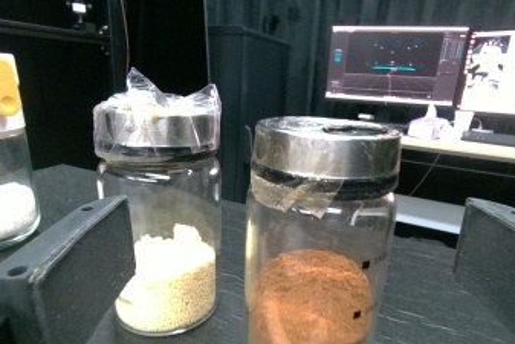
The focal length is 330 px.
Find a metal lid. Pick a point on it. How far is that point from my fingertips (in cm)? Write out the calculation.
Where the fingertips would meet: pixel (288, 202), depth ≈ 11.2 cm
Metal lid: pixel (323, 149), depth ≈ 10.2 cm
Forward = object depth - fingertip depth = 10.2 - 11.2 = -1.0 cm
Right of the fingertips ≈ 1.0 cm
Down from the fingertips ≈ -1.7 cm
Distance = √(forward² + right² + down²) = √((-1.0)² + 1.0² + (-1.7)²) = 2.2 cm
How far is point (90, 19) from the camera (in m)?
1.272
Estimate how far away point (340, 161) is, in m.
0.103
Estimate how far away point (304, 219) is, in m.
0.110
